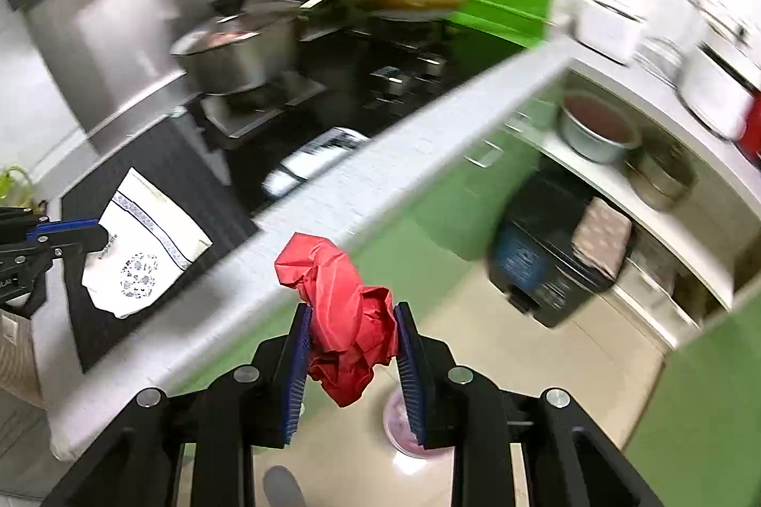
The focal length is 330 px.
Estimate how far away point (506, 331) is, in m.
1.010
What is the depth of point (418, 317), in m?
0.988
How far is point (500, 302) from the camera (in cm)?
107.8
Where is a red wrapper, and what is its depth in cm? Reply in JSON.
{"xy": [354, 331], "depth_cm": 11.7}
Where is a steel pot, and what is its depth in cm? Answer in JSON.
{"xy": [242, 49], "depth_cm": 38.2}
